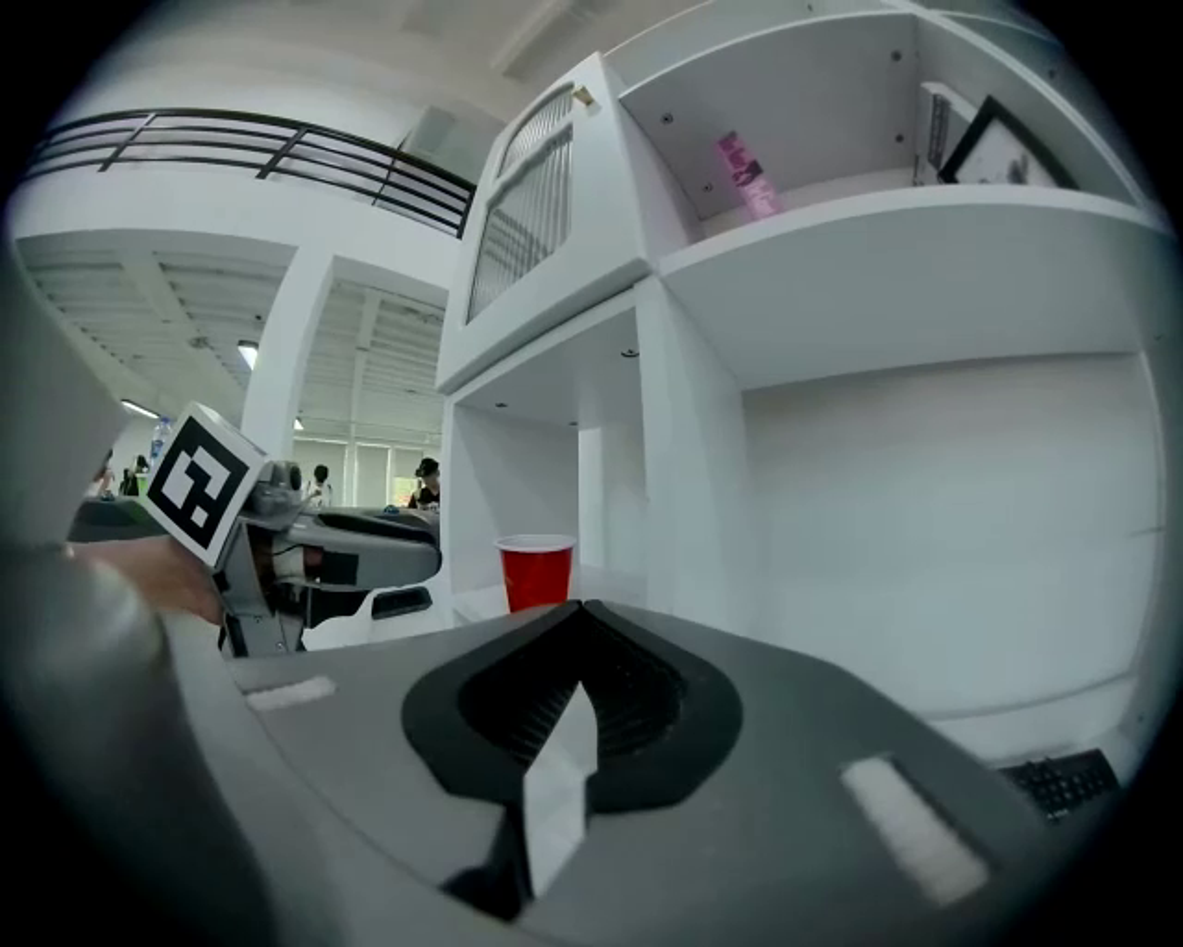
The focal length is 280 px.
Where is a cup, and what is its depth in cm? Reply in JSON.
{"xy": [538, 572], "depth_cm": 21.1}
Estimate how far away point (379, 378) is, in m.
2.54
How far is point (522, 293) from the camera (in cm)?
20.6
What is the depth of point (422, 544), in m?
0.16
